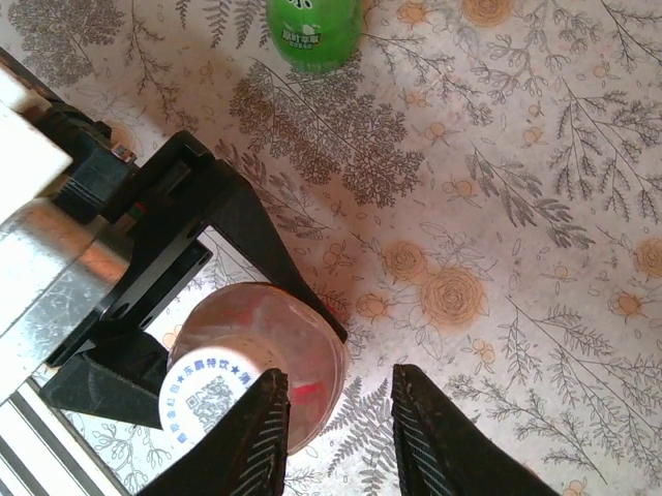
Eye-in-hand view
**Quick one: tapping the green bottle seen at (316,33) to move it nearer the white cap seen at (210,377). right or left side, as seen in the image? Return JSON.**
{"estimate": "right"}

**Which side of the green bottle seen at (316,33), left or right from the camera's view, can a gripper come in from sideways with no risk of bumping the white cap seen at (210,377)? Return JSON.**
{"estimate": "right"}

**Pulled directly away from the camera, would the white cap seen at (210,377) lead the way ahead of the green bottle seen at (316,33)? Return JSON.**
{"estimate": "no"}

